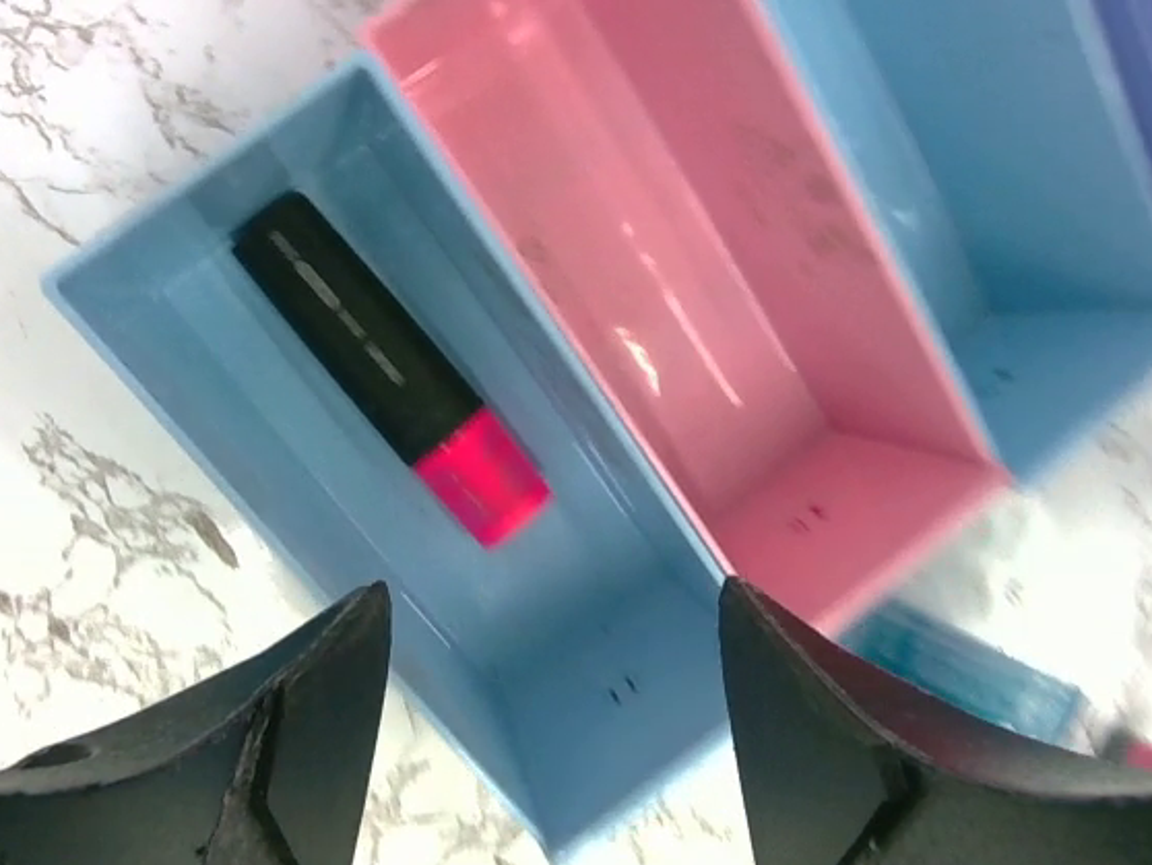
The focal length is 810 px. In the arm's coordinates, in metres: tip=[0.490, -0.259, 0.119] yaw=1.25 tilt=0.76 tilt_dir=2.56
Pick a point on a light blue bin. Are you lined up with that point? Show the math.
Light blue bin: pixel (560, 649)
Going straight down, the gripper lands at: (486, 524)
Offset right in the picture ~ 0.026 m
Offset up in the picture ~ -0.045 m
Picture right, in the arm's axes = (cos(yaw), sin(yaw)) = (cos(1.25), sin(1.25)) = (0.315, 0.949)
Picture up, in the arm's axes = (-sin(yaw), cos(yaw)) = (-0.949, 0.315)
Move = offset right * picture right + offset up * picture up = 0.026 * (0.315, 0.949) + (-0.045) * (-0.949, 0.315) = (0.051, 0.010) m
Target = tip + move = (0.490, -0.259) + (0.051, 0.010) = (0.541, -0.249) m
Length of the move = sqrt(0.051**2 + 0.010**2) = 0.052 m
Lined up (within 0.02 m)? 0.052 >= 0.02, so no
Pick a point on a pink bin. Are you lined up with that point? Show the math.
Pink bin: pixel (638, 145)
Going straight down, the gripper lands at: (486, 524)
Offset right in the picture ~ 0.048 m
Offset up in the picture ~ 0.107 m
Picture right, in the arm's axes = (cos(yaw), sin(yaw)) = (cos(1.25), sin(1.25)) = (0.315, 0.949)
Picture up, in the arm's axes = (-sin(yaw), cos(yaw)) = (-0.949, 0.315)
Move = offset right * picture right + offset up * picture up = 0.048 * (0.315, 0.949) + 0.107 * (-0.949, 0.315) = (-0.086, 0.079) m
Target = tip + move = (0.490, -0.259) + (-0.086, 0.079) = (0.404, -0.180) m
Length of the move = sqrt((-0.086)**2 + 0.079**2) = 0.117 m
Lined up (within 0.02 m)? 0.117 >= 0.02, so no
